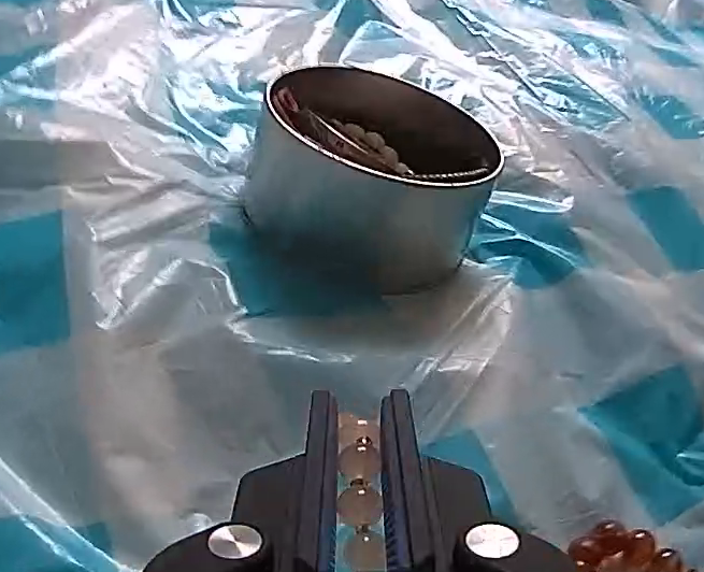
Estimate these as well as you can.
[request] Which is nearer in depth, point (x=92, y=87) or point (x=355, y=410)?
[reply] Point (x=355, y=410)
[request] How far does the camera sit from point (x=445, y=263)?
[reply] Approx. 255mm
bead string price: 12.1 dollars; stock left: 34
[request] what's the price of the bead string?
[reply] the bead string costs 12.1 dollars.
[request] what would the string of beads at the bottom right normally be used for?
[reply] wearing as jewelry
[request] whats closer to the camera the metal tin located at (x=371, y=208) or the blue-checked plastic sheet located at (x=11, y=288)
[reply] The blue-checked plastic sheet
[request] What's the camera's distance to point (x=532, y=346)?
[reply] Approx. 240mm
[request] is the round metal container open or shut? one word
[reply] open
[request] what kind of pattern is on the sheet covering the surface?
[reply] blue and white checks
